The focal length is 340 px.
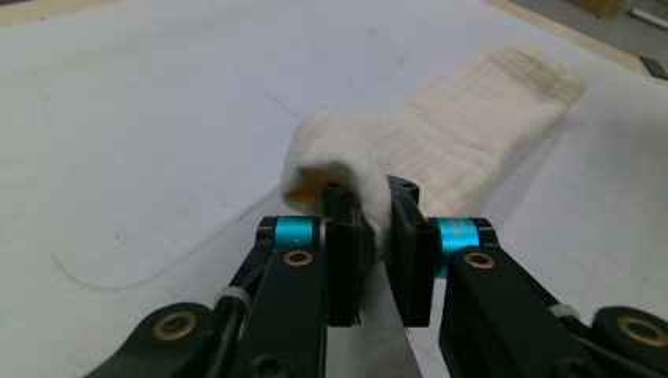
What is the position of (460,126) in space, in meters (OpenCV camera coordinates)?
(0.080, -0.039, 0.216)

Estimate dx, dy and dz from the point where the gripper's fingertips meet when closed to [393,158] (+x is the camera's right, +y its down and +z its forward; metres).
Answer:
(0.022, -0.024, 0.073)

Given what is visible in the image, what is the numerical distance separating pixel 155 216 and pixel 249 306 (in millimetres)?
122

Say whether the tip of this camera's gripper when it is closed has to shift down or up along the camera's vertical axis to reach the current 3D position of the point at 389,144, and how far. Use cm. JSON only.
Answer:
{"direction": "up", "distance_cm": 3.3}

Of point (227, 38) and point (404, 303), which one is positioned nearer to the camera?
point (404, 303)

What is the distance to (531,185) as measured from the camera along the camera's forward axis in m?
0.220

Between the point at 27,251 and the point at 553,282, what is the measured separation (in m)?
0.249

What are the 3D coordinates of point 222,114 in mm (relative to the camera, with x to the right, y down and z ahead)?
(-71, -48, 217)

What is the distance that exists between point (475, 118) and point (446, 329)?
0.587ft

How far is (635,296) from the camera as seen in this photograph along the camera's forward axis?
0.586 feet

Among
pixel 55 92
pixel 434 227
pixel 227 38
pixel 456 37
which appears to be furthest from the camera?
pixel 456 37

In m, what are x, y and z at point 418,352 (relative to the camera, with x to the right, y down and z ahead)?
(0.036, 0.069, 0.144)

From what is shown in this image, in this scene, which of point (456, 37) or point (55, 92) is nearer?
point (55, 92)

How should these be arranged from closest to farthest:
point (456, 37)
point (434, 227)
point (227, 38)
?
point (434, 227) < point (227, 38) < point (456, 37)

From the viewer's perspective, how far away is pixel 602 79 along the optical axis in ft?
1.083

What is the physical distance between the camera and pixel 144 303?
0.140 meters

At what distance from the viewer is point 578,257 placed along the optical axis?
7.44 inches

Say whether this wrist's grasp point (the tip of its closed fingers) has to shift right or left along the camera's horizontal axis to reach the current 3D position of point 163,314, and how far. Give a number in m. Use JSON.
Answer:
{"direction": "left", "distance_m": 0.039}

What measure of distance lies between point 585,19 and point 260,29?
2698 millimetres

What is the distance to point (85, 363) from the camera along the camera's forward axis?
0.408 feet

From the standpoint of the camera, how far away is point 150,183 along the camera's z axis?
17.7 cm

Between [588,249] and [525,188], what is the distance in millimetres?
48

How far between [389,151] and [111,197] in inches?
5.70

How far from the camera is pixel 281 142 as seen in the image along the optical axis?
0.209 metres

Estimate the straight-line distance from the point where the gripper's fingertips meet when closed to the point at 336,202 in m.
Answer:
0.021

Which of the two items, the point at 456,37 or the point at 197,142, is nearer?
the point at 197,142

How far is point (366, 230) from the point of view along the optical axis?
0.095 metres
